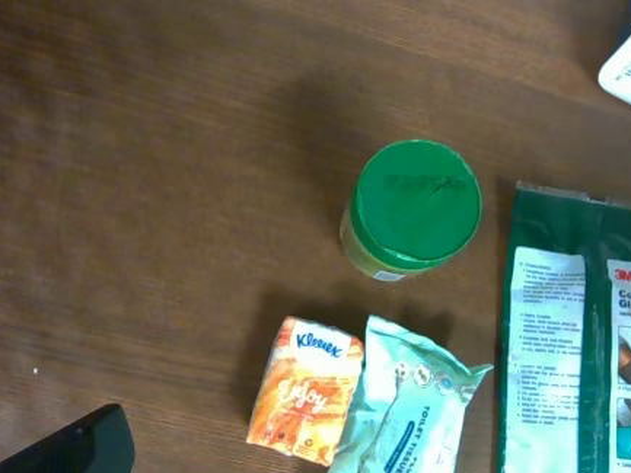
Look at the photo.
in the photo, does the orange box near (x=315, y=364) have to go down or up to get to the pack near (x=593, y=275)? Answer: up
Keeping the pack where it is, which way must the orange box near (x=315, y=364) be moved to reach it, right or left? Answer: right
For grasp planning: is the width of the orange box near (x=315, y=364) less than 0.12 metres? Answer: yes
